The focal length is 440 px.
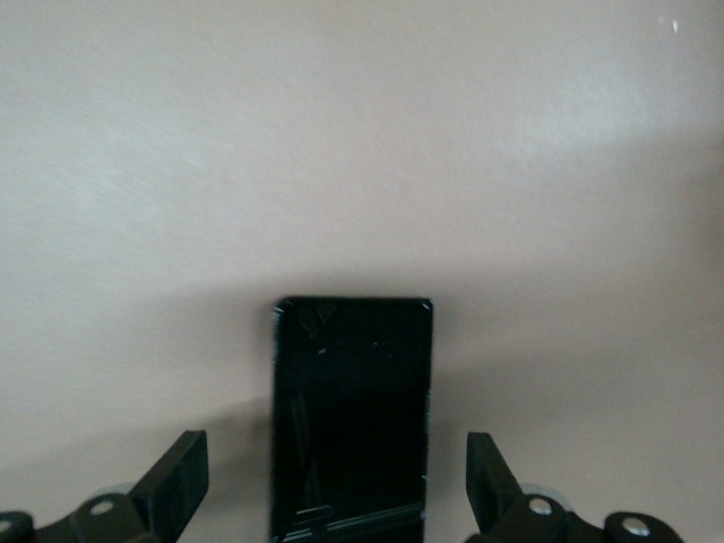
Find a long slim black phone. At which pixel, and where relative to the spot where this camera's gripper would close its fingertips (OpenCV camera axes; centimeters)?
(352, 420), offset (0.5, -0.4, 1.3)

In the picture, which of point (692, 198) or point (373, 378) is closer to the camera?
point (373, 378)

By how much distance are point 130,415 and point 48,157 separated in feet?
0.354

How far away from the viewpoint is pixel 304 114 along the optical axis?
0.613 ft

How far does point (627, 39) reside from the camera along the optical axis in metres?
0.216

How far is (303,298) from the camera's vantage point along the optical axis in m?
0.175

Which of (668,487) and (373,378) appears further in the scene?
(668,487)

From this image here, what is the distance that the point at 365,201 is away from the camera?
196 mm

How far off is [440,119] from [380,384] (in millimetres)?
121

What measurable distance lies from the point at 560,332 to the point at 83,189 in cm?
22.5

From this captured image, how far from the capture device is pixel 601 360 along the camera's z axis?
0.749 feet

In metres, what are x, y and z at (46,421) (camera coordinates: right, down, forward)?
(-0.128, 0.058, 0.175)

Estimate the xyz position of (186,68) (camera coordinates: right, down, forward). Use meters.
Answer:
(-0.072, -0.084, 0.175)

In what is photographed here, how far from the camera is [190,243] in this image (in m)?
0.181

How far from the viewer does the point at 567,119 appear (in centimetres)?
21.3

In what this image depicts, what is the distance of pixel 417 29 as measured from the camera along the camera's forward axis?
19.4cm

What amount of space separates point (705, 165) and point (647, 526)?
216 mm
